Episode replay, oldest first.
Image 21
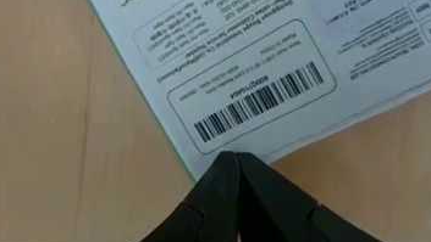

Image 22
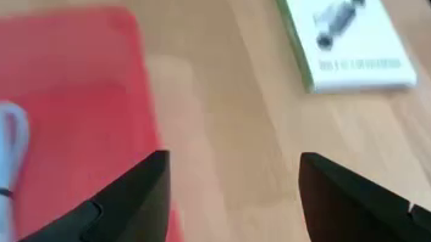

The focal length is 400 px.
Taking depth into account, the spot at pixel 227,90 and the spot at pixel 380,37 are 133 mm apart.
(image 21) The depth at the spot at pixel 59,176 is 114 mm.
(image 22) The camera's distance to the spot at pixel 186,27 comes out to 326 mm.
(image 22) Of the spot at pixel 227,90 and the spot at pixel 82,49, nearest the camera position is the spot at pixel 82,49.
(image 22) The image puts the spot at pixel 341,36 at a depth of 319 mm.
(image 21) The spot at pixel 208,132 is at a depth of 99 mm.
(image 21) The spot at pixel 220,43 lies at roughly 95 mm from the camera.
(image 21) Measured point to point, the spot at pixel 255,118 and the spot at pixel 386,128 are 37 mm apart.
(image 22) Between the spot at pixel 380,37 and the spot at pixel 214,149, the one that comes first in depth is the spot at pixel 214,149.
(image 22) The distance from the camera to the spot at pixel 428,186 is 281 mm.
